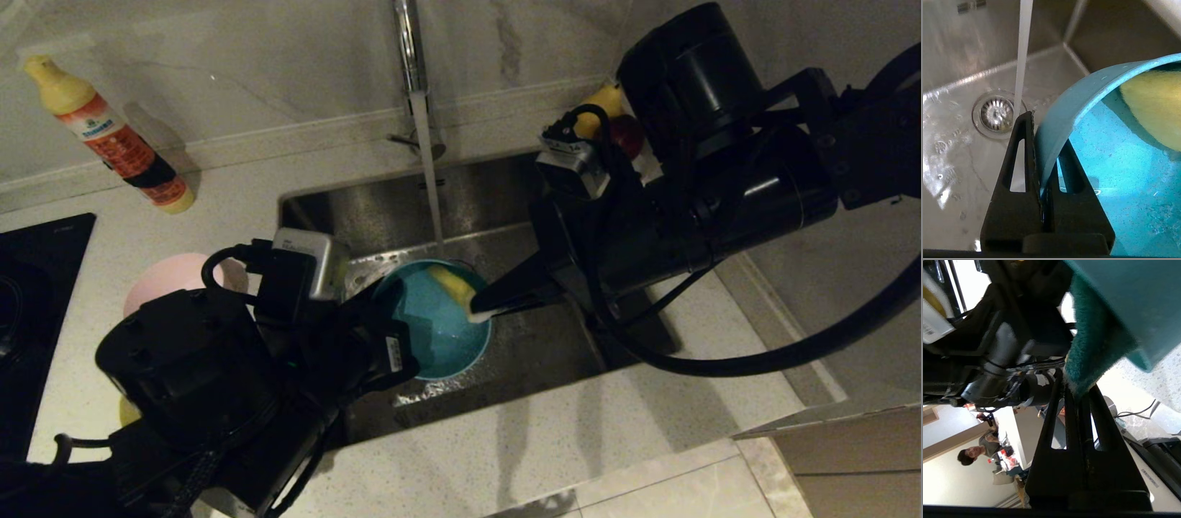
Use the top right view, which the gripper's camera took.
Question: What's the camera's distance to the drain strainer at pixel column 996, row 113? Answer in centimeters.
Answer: 47.0 centimeters

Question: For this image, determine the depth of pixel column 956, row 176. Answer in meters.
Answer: 0.397 meters

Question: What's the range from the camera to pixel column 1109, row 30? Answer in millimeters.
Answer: 472 millimeters

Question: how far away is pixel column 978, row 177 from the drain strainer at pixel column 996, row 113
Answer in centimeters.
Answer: 13.5 centimeters

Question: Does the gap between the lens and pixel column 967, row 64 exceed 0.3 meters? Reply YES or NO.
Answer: YES

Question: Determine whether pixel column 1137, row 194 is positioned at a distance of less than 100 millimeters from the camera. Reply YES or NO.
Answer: NO

